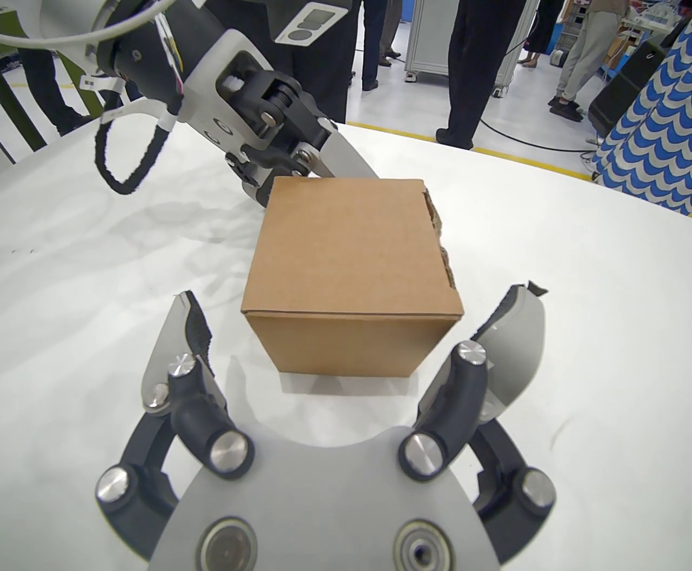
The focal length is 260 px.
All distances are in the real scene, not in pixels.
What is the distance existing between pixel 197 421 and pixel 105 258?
0.235m

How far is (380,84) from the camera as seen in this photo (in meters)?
2.316

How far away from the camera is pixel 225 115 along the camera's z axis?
0.132m

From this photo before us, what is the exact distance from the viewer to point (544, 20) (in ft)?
9.180

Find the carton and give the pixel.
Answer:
[351,276]

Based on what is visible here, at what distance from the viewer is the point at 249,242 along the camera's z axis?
0.762 feet

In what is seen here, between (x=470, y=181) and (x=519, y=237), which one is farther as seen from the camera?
(x=470, y=181)

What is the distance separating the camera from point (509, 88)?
8.041 feet

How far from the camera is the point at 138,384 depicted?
0.158 m

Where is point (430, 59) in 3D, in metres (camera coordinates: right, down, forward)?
(0.846, -1.904, 2.260)

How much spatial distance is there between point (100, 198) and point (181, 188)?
0.086 metres

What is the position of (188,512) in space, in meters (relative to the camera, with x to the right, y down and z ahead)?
(-0.031, 0.051, 0.050)

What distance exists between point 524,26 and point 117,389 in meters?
3.161

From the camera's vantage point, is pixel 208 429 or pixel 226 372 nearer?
pixel 208 429

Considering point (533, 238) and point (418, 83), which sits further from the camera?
point (418, 83)

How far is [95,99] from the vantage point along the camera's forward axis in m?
0.410

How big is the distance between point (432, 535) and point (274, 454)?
3.7 cm

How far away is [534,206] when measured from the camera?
258mm
